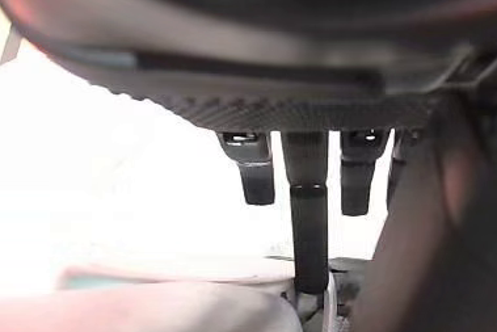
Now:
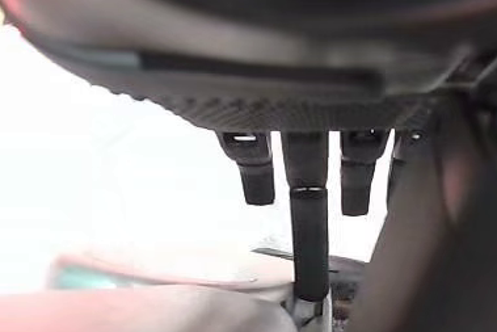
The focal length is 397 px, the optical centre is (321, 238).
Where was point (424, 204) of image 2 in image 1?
on the gripper
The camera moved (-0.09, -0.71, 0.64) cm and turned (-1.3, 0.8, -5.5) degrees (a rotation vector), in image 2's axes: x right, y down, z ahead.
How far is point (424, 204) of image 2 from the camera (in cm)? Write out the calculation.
In image 1: it moves with the camera, so can't triangulate
Depth ≈ 6.6 cm
